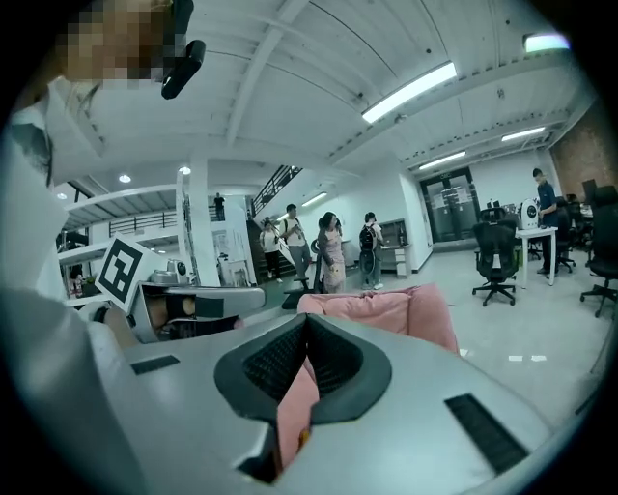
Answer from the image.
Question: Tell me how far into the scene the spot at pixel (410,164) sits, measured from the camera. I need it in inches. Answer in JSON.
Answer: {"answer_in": 124.6}

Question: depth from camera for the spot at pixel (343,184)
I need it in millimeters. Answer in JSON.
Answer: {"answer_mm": 4177}

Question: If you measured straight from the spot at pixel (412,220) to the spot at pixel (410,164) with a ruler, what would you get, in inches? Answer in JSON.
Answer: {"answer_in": 64.9}

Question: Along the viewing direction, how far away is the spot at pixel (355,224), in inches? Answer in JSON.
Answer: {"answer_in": 157.4}

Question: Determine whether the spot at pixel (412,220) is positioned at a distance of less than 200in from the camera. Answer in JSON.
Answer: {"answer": true}

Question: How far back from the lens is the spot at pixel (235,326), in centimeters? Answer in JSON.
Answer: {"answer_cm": 14.6}

